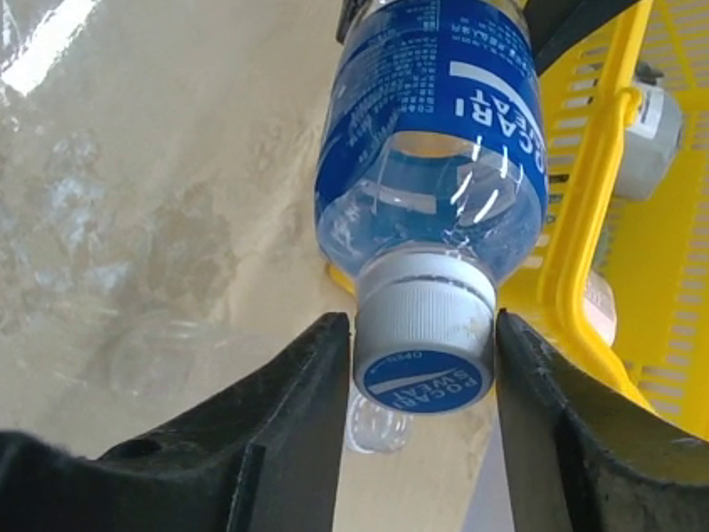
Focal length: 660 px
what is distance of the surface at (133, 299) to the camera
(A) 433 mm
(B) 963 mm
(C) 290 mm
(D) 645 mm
A
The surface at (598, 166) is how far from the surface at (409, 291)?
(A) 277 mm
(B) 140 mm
A
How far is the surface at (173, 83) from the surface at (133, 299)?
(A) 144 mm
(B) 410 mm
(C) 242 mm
A
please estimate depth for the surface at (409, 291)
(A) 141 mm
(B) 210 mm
A
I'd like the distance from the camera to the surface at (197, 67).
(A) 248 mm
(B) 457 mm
B
